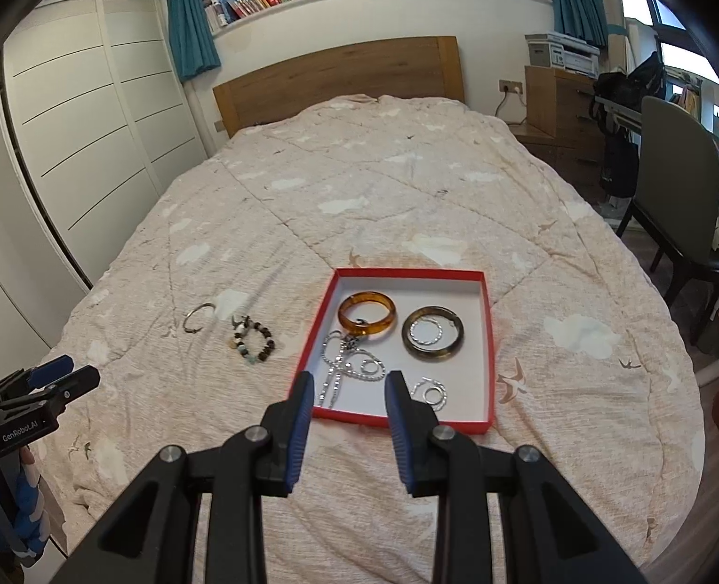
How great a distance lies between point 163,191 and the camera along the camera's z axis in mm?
1348

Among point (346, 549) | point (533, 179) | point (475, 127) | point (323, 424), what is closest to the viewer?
point (346, 549)

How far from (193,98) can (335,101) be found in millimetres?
1151

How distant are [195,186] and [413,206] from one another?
0.935m

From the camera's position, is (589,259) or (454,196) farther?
(454,196)

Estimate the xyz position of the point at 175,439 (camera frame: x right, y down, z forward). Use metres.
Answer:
(-0.242, 0.193, 0.288)

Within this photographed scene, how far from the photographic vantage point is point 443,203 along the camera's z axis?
565mm

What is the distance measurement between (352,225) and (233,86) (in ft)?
5.531

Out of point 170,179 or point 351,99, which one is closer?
point 351,99

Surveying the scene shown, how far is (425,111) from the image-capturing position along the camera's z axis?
1.083m

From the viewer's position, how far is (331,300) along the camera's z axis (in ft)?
1.265

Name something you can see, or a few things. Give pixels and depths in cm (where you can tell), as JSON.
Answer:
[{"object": "amber bangle", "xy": [366, 313]}, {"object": "silver chain", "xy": [339, 367]}, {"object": "chair", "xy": [673, 174]}, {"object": "beaded bracelet", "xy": [254, 342]}, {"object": "red box", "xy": [490, 343], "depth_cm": 28.6}, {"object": "wooden headboard", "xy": [339, 76], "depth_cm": 136.6}]

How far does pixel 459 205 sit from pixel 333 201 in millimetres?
280

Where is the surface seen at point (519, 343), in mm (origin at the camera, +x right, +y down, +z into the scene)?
(187, 58, 297)

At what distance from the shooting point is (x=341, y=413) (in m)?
0.258

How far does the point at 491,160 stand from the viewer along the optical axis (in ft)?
2.318

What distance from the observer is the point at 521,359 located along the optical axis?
0.933 ft

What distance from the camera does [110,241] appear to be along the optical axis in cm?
98.6
